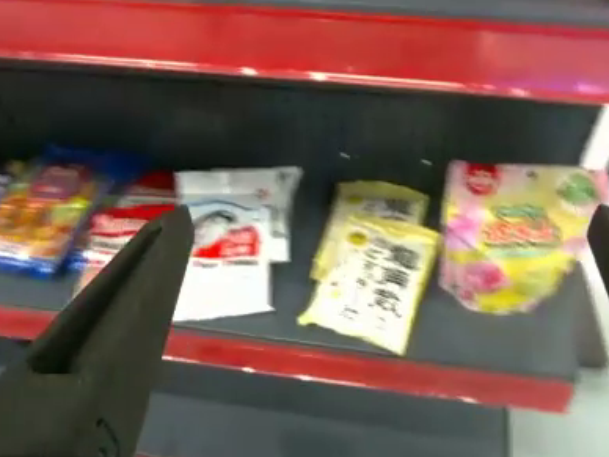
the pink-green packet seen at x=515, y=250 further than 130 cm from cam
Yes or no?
No.
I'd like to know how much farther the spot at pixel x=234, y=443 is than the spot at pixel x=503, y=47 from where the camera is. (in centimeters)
66.9 cm.
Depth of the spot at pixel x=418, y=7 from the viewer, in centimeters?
29.3 cm.
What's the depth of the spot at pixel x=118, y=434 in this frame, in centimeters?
8.9 cm.
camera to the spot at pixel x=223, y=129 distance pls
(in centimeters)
78.9 cm.
